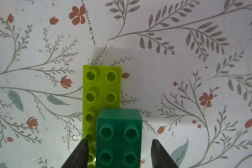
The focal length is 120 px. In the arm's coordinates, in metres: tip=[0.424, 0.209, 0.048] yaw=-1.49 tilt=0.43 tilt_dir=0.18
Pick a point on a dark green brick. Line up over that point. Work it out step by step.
Dark green brick: at (119, 127)
Going straight down, the gripper lands at: (120, 147)
Gap right in the image ≈ 0.000 m
Gap up in the image ≈ 0.020 m
Image right, in the arm's axes = (cos(yaw), sin(yaw)) = (cos(-1.49), sin(-1.49)) = (0.081, -0.997)
Image up, in the arm's axes = (-sin(yaw), cos(yaw)) = (0.997, 0.081)
Move = gap right × image right + gap up × image up = 0.000 × (0.081, -0.997) + 0.020 × (0.997, 0.081) = (0.020, 0.002) m
Target = tip + move = (0.424, 0.209) + (0.020, 0.002) = (0.444, 0.211) m
Distance to move = √(0.020² + 0.002²) = 0.02010 m
Already lined up (within 0.02 m)? 0.02010 ≥ 0.02, so no
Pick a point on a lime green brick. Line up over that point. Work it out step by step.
Lime green brick: at (101, 85)
Going straight down, the gripper lands at: (120, 147)
Gap right in the image ≈ -0.016 m
Gap up in the image ≈ 0.043 m
Image right, in the arm's axes = (cos(yaw), sin(yaw)) = (cos(-1.49), sin(-1.49)) = (0.081, -0.997)
Image up, in the arm's axes = (-sin(yaw), cos(yaw)) = (0.997, 0.081)
Move = gap right × image right + gap up × image up = -0.016 × (0.081, -0.997) + 0.043 × (0.997, 0.081) = (0.042, 0.019) m
Target = tip + move = (0.424, 0.209) + (0.042, 0.019) = (0.466, 0.228) m
Distance to move = √(0.042² + 0.019²) = 0.046 m
Already lined up (within 0.02 m)? 0.046 ≥ 0.02, so no
